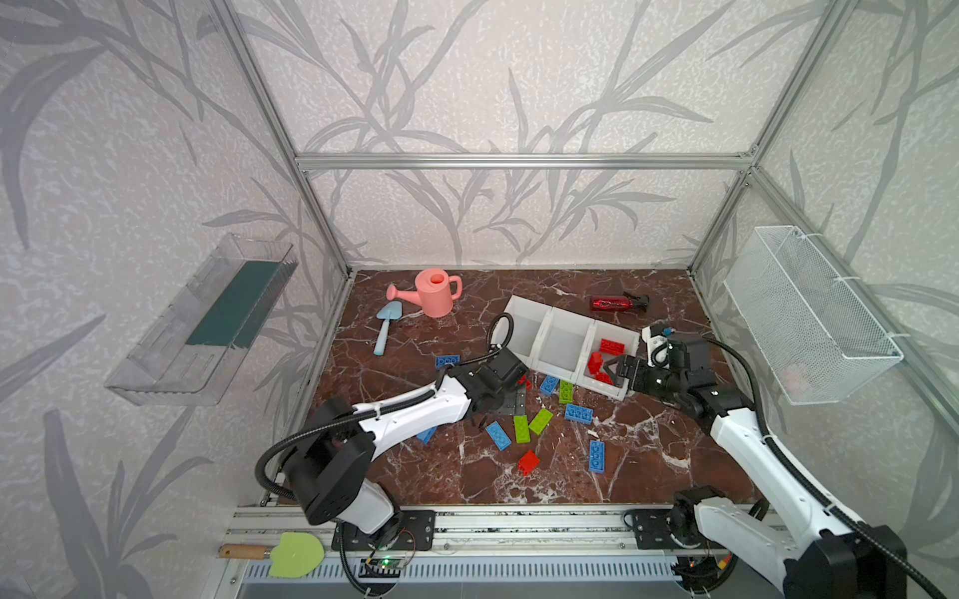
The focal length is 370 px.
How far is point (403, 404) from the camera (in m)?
0.511
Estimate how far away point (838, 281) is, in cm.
70.5
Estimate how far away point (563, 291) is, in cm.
116.8
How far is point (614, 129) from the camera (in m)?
0.925
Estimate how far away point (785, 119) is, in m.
0.863
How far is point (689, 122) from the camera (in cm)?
91.2
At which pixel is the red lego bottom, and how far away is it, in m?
(529, 460), 0.814 m
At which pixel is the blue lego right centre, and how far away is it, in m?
(572, 412), 0.898 m
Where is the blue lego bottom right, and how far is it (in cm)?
(597, 450), 83.6 cm
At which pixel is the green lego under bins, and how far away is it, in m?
(566, 387), 0.939 m
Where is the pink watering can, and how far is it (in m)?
(436, 291), 1.026 m
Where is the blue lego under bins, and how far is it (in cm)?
(548, 385), 94.2 cm
